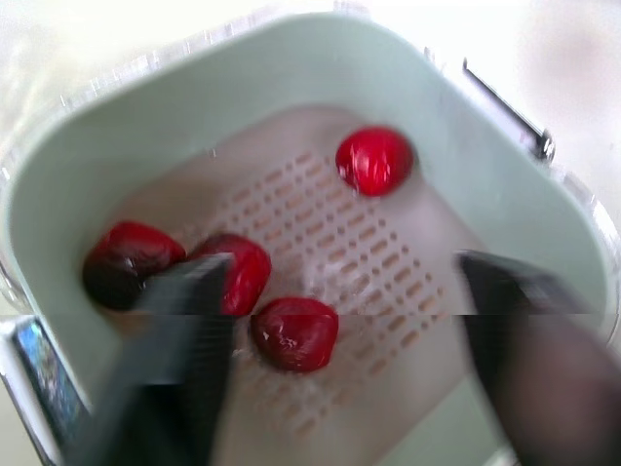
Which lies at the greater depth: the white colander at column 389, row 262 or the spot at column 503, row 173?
Farther: the white colander at column 389, row 262
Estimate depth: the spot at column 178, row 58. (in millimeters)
It's roughly 121 mm from the lens.
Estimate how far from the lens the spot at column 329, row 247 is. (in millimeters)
I'd estimate 166 mm.
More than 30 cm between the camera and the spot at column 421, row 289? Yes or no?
No.
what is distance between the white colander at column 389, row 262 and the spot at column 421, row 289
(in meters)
I'd say 0.017 m.
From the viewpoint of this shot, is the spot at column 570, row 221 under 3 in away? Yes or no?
No.
